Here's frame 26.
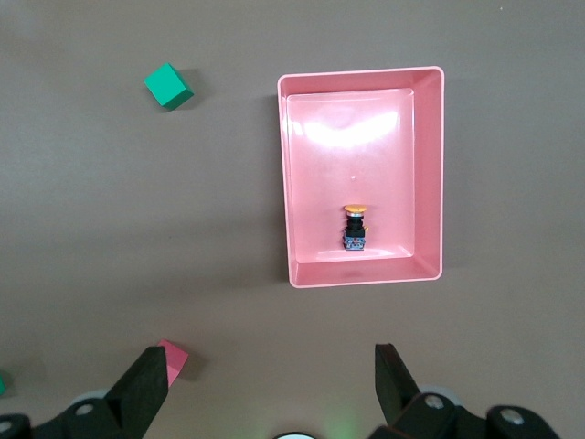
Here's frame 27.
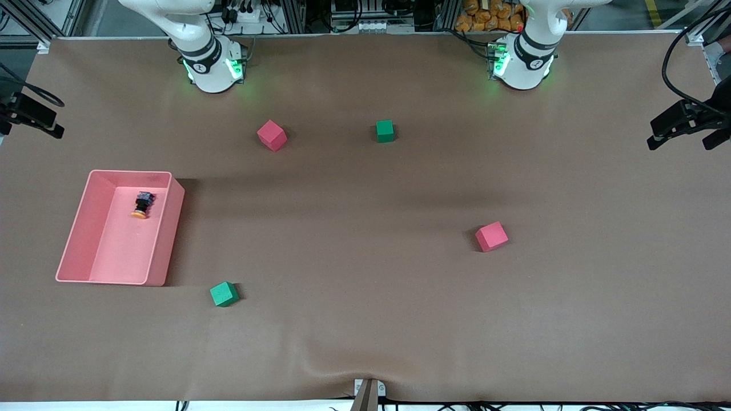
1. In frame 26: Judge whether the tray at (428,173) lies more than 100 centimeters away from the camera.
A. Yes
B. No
B
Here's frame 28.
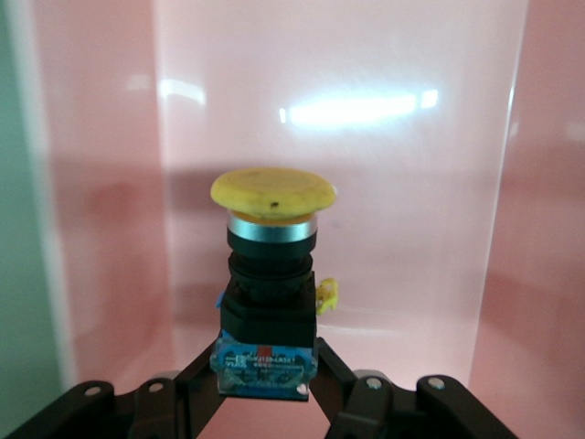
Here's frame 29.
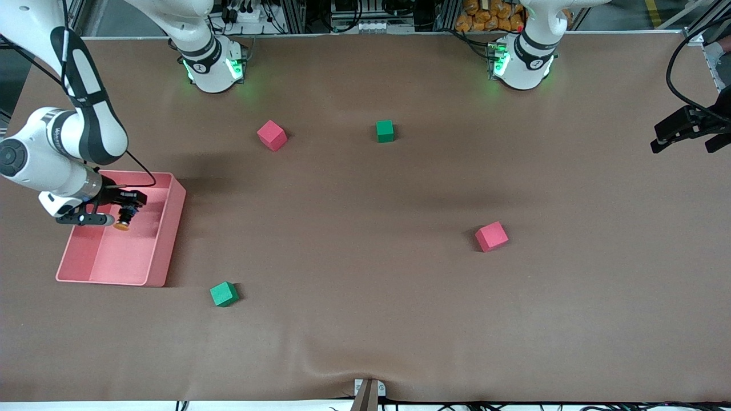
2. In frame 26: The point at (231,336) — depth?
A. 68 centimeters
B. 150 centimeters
A
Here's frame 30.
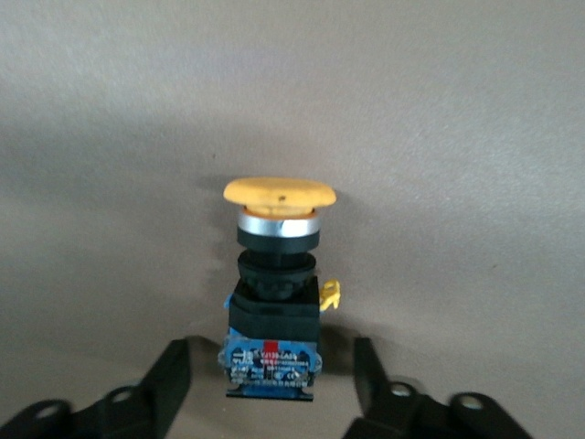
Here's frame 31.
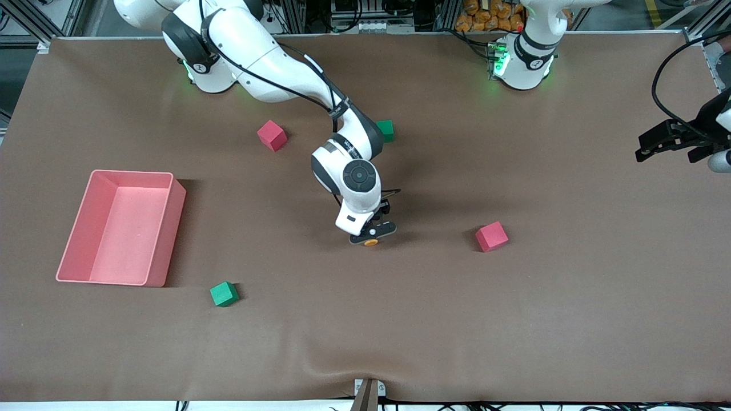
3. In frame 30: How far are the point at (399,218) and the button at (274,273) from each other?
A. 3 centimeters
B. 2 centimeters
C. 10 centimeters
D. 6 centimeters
D
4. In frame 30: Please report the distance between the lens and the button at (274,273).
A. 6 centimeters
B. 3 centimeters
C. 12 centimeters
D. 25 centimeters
C
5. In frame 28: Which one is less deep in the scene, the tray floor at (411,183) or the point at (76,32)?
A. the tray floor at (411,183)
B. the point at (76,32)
B
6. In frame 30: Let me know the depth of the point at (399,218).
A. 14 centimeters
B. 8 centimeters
A
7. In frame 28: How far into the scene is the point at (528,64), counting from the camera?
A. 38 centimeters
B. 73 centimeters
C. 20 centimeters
C
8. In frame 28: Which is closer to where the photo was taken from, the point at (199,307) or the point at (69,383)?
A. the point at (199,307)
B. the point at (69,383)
B
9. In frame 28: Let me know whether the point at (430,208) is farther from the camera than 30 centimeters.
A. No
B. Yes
A
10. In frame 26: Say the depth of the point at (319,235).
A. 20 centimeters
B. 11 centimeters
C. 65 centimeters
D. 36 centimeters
C
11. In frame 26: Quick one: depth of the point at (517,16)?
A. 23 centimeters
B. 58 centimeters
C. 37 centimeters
B
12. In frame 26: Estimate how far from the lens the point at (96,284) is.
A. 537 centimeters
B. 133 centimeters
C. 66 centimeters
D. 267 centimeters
C
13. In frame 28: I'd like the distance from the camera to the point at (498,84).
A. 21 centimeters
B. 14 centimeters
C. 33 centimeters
A
